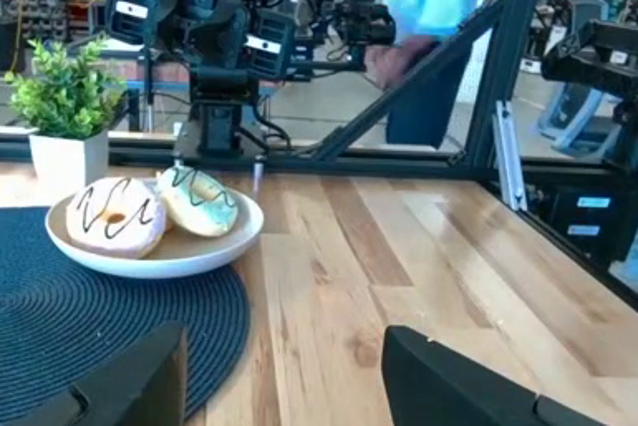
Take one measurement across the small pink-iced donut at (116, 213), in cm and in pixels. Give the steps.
Actual size: about 8.4 cm
Opposite edges: (67, 217), (164, 217)
Size in the image = 164 - 67 = 97 px
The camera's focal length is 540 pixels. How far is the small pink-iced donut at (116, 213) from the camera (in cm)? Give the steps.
Distance from the camera = focal length * actual size / size in the image = 540 * 8.4 / 97 = 46.8 cm
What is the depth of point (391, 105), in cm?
72.1
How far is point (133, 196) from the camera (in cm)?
47.5
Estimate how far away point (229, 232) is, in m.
0.519
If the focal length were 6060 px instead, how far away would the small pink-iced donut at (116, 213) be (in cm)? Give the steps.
Distance from the camera = focal length * actual size / size in the image = 6060 * 8.4 / 97 = 524.8 cm
